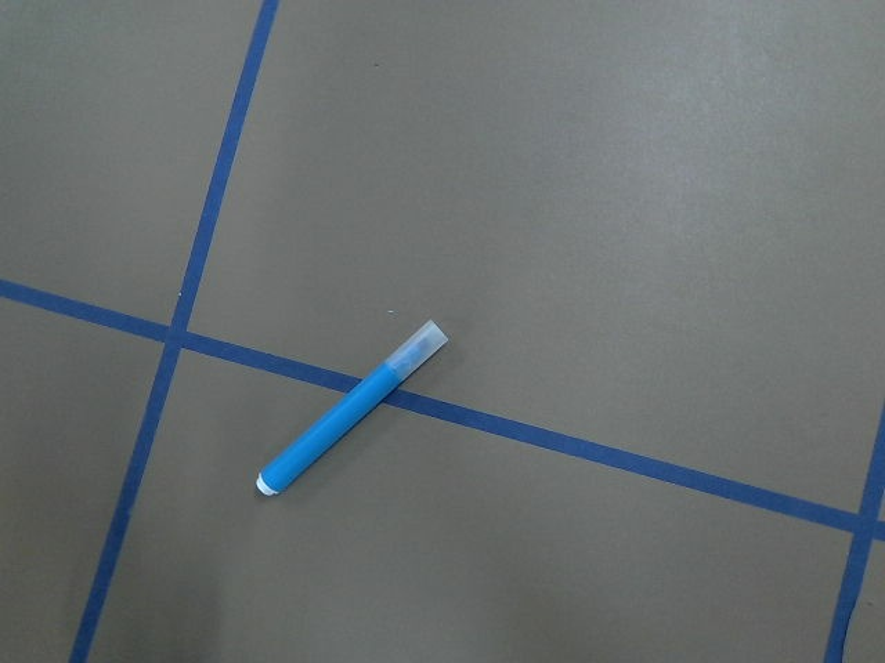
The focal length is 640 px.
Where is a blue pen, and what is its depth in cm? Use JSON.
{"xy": [429, 339], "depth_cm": 35.2}
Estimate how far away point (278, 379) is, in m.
0.366
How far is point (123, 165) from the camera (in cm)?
38.5
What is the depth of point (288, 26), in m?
0.385
